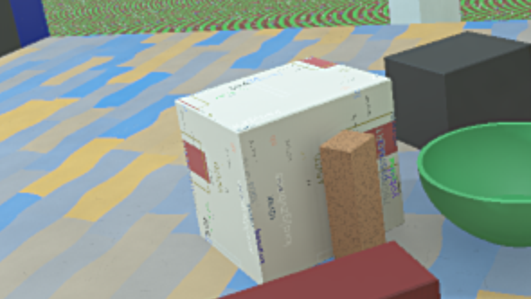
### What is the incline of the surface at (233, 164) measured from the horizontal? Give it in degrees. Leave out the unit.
90

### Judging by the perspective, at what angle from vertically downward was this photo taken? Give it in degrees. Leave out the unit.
67

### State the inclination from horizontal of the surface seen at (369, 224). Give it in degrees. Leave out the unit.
90

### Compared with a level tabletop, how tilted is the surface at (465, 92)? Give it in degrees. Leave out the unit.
90

